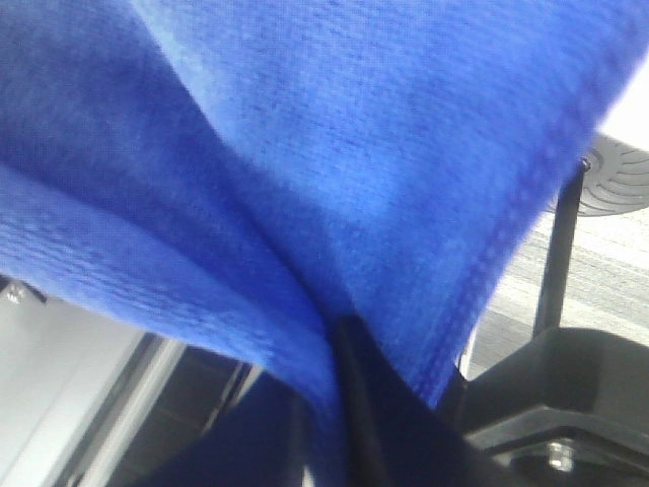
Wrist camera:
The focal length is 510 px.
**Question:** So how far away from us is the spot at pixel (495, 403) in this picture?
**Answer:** about 19 centimeters

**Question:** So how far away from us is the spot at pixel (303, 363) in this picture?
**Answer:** about 9 centimeters

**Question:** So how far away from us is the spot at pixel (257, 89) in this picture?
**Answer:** about 12 centimeters

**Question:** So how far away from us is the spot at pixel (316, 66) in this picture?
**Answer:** about 11 centimeters

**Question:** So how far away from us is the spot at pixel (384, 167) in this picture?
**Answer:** about 12 centimeters

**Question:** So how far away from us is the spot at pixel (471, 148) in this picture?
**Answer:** about 11 centimeters

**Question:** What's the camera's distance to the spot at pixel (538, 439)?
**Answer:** about 18 centimeters

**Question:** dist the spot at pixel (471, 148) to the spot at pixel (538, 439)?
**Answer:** about 12 centimeters

